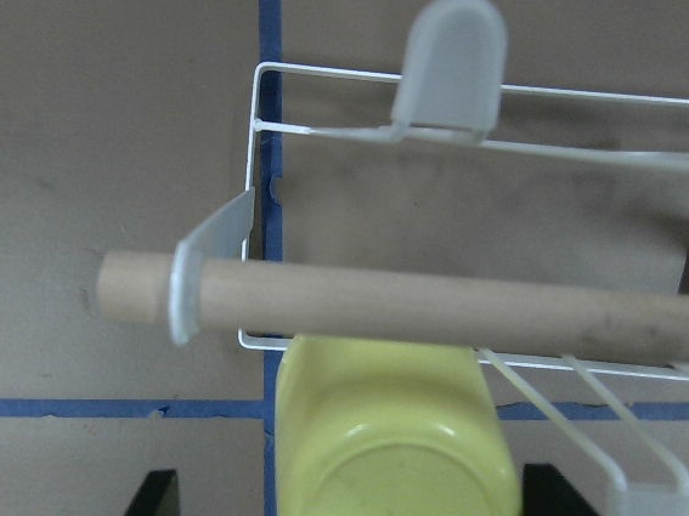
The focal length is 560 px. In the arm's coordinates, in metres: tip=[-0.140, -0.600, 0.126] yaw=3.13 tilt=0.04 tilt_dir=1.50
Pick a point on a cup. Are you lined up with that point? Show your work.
Cup: at (400, 469)
Where the gripper would land: (347, 483)
Offset right in the picture ≈ 0.010 m
Offset up in the picture ≈ 0.020 m
Picture right, in the arm's axes = (cos(yaw), sin(yaw)) = (cos(3.13), sin(3.13)) = (-1.000, 0.012)
Picture up, in the arm's axes = (-sin(yaw), cos(yaw)) = (-0.012, -1.000)
Move = offset right × picture right + offset up × picture up = 0.010 × (-1.000, 0.012) + 0.020 × (-0.012, -1.000) = (-0.010, -0.020) m
New position = tip + move = (-0.140, -0.600) + (-0.010, -0.020) = (-0.150, -0.620) m
Length of the move = √((-0.010)² + (-0.020)²) = 0.022 m
Lined up (within 0.02 m)? 0.022 ≥ 0.02, so no
